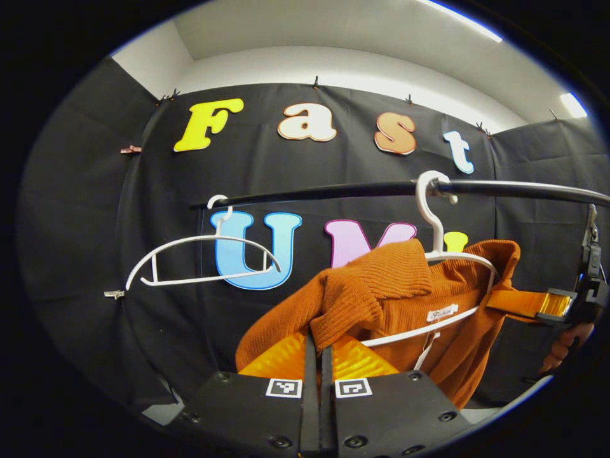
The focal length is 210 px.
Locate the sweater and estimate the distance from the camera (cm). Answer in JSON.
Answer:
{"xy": [394, 287], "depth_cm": 13.0}

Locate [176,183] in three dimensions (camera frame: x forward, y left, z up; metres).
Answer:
(0.704, 0.533, 0.215)

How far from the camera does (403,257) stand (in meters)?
0.149

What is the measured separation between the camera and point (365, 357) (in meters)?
0.087

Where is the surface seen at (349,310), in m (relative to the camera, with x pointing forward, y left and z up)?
(0.114, -0.027, -0.057)

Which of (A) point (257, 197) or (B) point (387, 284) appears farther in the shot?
(A) point (257, 197)

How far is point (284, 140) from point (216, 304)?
77.6 cm

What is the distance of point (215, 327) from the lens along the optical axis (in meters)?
0.679

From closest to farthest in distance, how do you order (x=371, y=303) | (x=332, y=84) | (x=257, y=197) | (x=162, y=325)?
(x=371, y=303)
(x=257, y=197)
(x=162, y=325)
(x=332, y=84)

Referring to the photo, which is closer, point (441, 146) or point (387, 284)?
point (387, 284)

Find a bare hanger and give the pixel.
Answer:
(203, 260)

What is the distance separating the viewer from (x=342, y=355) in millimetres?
91

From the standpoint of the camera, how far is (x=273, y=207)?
733mm

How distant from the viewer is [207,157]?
0.721m

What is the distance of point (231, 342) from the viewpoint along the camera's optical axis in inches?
26.83

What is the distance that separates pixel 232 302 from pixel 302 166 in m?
0.645

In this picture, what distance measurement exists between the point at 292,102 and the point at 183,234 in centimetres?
79.5

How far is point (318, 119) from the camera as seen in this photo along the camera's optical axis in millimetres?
756

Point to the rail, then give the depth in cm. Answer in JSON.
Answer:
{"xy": [356, 189], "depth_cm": 22.4}

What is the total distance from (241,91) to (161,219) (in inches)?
30.02
